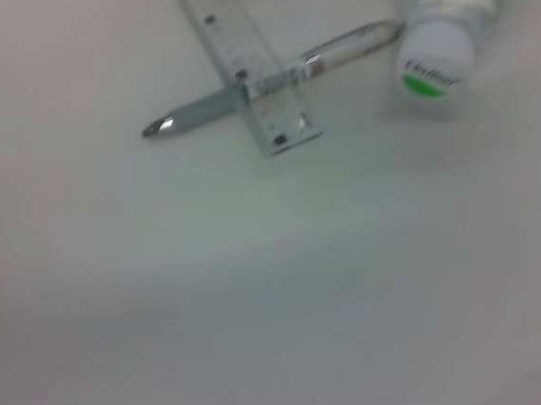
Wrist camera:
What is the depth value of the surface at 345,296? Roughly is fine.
around 23 centimeters
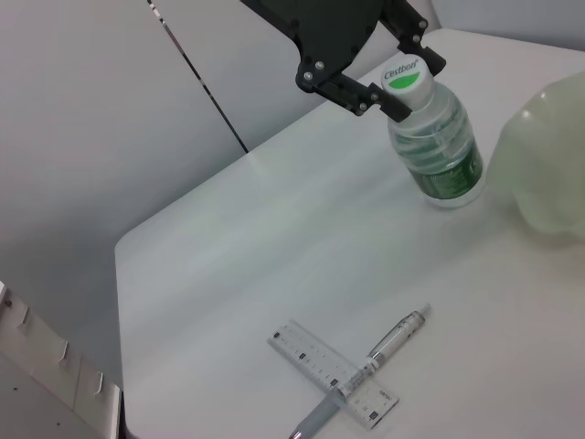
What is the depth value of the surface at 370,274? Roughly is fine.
around 49 centimeters
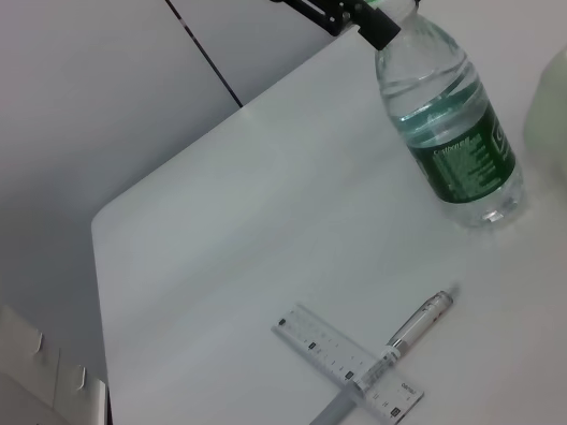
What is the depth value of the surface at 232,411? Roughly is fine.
around 45 centimeters
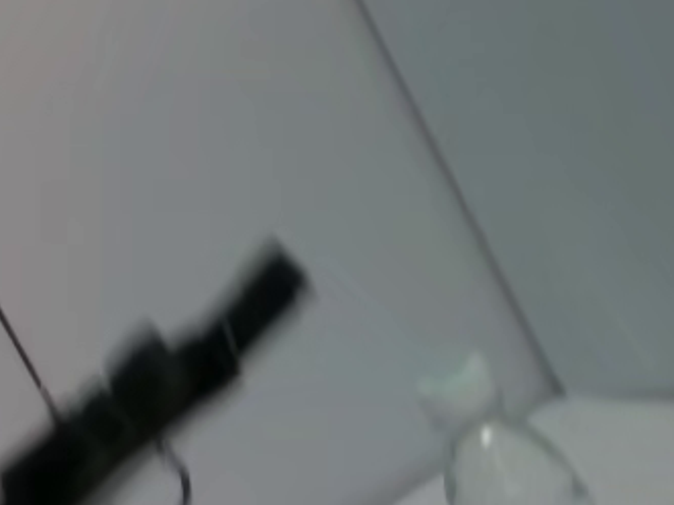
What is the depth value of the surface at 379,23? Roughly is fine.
around 99 centimeters
